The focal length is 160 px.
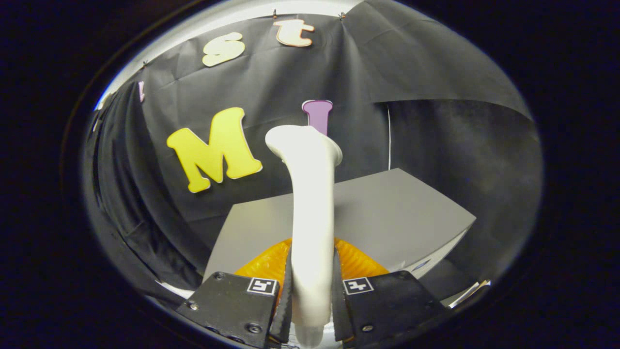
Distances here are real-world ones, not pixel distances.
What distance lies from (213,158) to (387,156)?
2.612 feet

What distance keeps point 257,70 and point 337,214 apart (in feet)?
2.135

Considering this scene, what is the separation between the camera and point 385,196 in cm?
33.5

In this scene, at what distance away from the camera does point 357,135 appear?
26.34 inches

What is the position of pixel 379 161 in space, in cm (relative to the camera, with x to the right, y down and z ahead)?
(32.9, -9.0, 74.1)

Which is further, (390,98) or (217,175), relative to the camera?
(217,175)

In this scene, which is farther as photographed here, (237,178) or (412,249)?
(237,178)

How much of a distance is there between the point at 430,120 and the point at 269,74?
0.646 meters

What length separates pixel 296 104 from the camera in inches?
21.97

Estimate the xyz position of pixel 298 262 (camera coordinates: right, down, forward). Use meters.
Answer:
(-0.012, 0.074, 0.099)

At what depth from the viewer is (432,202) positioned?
0.881 feet

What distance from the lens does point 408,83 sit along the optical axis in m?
0.361

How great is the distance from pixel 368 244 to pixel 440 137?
48.9cm

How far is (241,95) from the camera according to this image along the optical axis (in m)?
0.474

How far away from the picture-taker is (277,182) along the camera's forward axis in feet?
2.163

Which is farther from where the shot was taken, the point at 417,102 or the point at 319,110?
the point at 319,110

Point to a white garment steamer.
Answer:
(310,203)

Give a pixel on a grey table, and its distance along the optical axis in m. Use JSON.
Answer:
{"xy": [387, 213], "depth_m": 0.277}

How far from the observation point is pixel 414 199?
295 mm

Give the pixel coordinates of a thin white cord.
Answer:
(390,140)
